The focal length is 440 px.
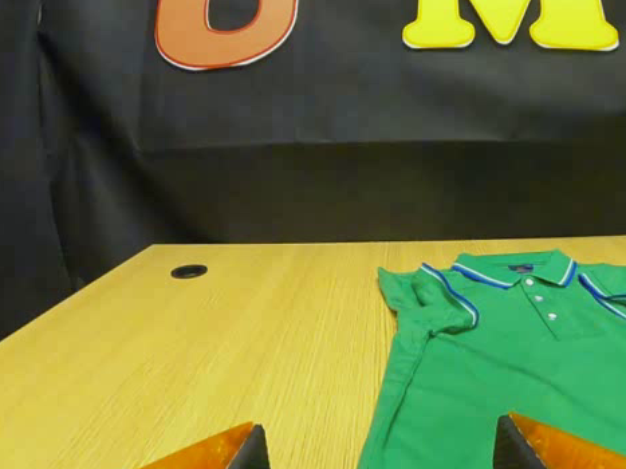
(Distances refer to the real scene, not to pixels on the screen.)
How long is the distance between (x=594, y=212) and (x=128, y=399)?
2.241 feet

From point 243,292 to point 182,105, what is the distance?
36.1 centimetres

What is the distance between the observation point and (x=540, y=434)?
108 millimetres

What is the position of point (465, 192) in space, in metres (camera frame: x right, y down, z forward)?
(0.225, -0.072, 0.605)

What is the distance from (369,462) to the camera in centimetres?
23.1

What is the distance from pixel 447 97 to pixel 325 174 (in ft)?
0.731

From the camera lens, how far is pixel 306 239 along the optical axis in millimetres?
671

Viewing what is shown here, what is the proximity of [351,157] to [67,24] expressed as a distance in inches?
24.64

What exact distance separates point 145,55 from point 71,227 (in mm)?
380

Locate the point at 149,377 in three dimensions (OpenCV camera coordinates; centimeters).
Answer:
(-14.8, 14.0, 34.1)

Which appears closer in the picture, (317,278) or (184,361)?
(184,361)

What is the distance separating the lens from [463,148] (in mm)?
588

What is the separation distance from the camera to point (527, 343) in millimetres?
342

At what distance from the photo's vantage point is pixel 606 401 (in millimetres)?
243

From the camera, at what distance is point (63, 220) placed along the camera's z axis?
735mm

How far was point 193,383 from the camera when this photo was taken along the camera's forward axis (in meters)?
0.332

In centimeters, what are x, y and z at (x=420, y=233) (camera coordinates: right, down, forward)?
(16.2, -0.1, 63.7)

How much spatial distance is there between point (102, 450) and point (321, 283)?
13.79 inches

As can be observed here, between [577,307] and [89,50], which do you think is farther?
[89,50]

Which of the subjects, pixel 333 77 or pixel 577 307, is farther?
pixel 333 77

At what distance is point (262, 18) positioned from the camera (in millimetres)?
588
